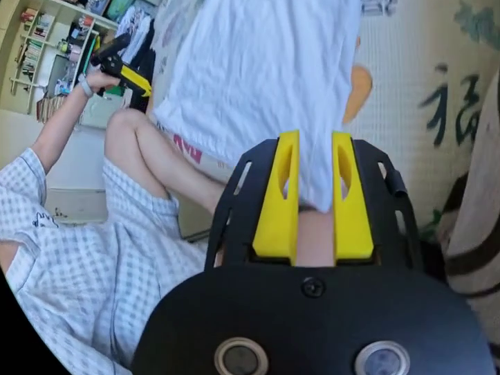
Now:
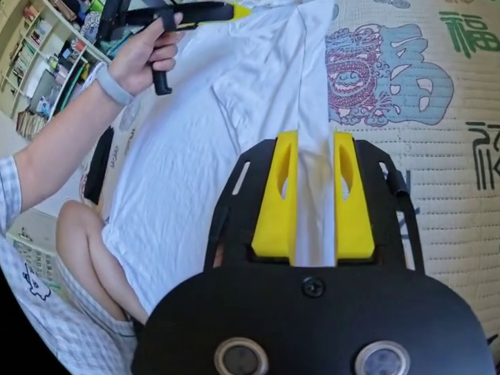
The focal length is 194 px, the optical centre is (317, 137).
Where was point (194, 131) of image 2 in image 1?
[249, 1]
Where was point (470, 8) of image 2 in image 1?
out of view
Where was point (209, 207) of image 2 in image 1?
[269, 30]
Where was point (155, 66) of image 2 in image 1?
moved
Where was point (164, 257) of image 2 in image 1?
[228, 84]
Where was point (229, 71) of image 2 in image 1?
out of view
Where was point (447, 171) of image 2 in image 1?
out of view
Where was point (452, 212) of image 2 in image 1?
out of view
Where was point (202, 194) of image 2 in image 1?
[263, 26]
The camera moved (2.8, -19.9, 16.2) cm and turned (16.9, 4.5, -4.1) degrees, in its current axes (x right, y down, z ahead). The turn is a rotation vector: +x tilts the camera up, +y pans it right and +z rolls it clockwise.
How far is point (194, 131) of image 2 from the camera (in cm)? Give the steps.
In image 1: (249, 1)
Lens distortion: too large to triangulate
Depth ≈ 28.1 cm
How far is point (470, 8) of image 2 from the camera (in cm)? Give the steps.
In image 1: out of view, so can't triangulate
Depth ≈ 23.6 cm
